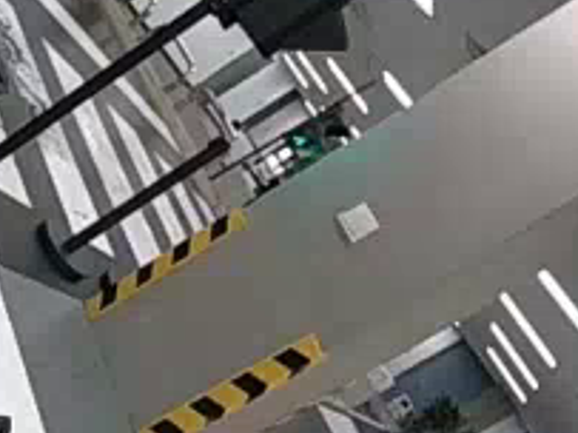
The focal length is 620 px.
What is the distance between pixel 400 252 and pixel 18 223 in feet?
5.033

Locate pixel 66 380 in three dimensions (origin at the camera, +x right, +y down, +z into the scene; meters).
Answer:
(-0.791, 0.583, 2.104)

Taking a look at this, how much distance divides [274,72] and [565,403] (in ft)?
21.876

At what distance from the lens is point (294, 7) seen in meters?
2.055

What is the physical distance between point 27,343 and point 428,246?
4.794 ft

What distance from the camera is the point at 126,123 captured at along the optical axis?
5638 mm

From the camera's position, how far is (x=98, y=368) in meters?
2.381

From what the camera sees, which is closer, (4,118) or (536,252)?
(536,252)

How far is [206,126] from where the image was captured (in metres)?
9.694

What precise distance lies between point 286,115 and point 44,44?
6314mm

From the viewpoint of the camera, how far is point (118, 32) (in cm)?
791.1

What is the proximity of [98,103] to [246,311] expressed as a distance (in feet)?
10.687

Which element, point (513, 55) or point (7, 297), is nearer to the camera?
point (7, 297)

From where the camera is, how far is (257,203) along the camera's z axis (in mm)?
2577

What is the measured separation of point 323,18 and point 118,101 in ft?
13.687

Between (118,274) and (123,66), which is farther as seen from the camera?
(118,274)

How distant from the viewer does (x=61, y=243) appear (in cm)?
271.4

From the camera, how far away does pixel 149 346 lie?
2456mm

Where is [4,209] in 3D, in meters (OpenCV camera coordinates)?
(-1.154, -0.030, 2.404)

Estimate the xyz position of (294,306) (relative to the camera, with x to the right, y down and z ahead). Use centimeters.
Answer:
(1.5, 34.3, 235.8)

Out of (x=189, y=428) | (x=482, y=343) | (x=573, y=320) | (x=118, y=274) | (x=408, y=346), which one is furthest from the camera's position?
(x=482, y=343)

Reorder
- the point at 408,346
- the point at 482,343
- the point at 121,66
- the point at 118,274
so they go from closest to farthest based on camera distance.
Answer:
the point at 121,66 < the point at 408,346 < the point at 118,274 < the point at 482,343

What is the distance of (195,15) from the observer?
203.0cm
